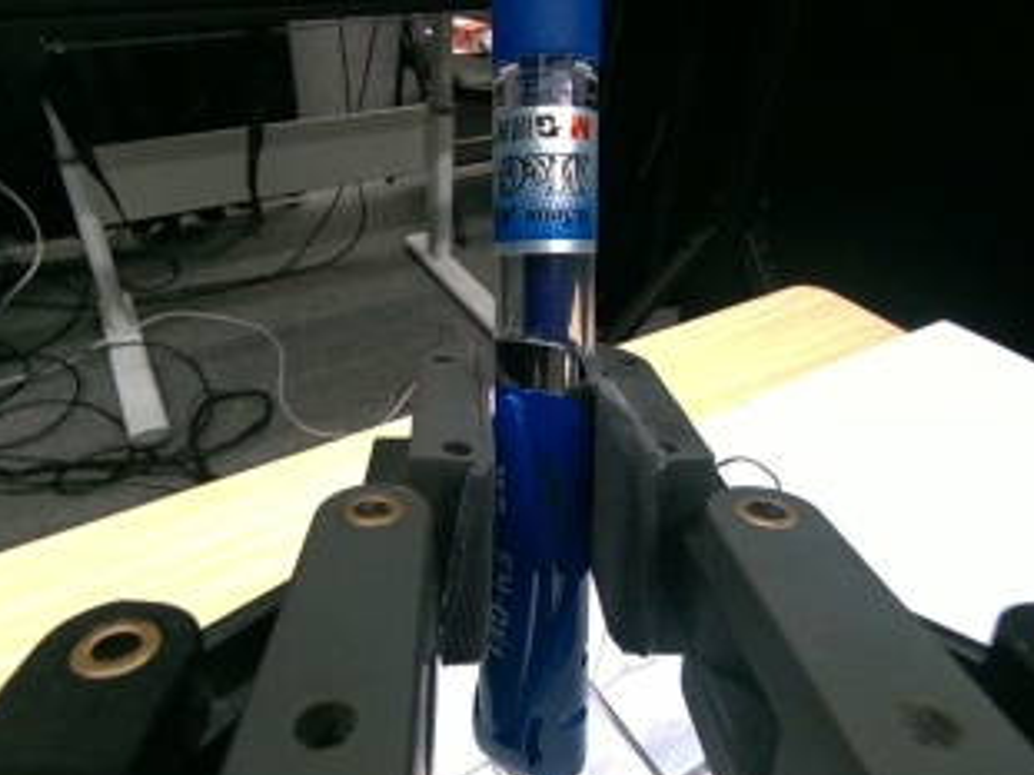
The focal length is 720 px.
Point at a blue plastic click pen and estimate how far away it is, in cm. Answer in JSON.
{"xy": [530, 703], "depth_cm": 10.1}
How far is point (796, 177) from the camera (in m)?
1.242
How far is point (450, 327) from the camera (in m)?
1.621
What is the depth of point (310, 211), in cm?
203.1
